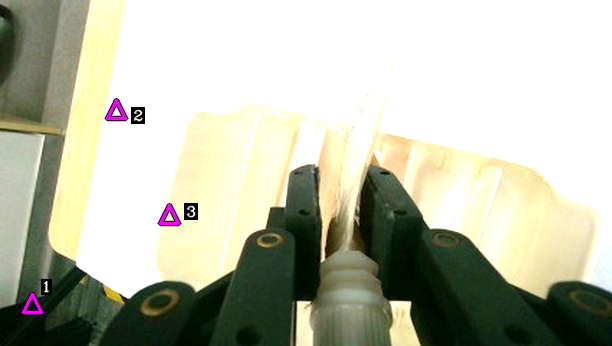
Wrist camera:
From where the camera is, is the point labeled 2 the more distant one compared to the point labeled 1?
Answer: No
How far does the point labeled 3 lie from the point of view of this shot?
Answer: 21.9 cm
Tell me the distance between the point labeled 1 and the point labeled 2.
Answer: 123.6 cm
